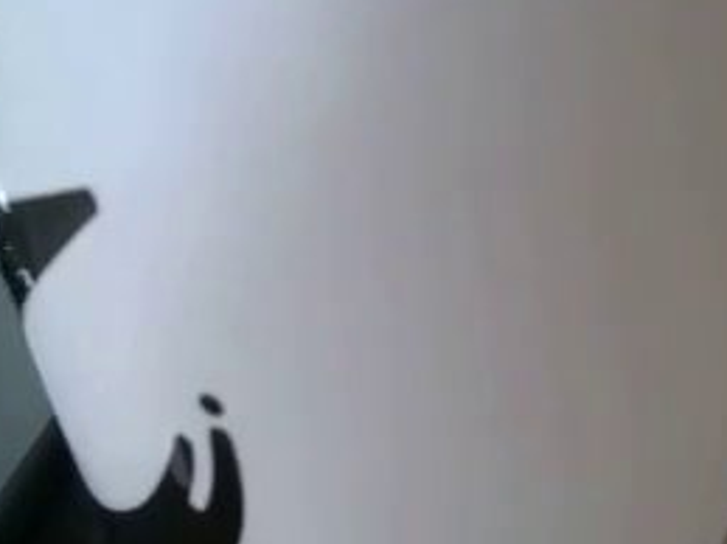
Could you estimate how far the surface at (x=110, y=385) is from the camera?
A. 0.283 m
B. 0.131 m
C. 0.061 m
C

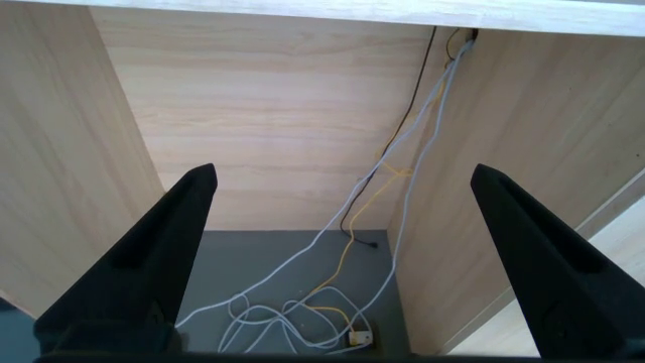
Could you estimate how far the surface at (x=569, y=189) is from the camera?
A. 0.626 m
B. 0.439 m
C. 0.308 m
B

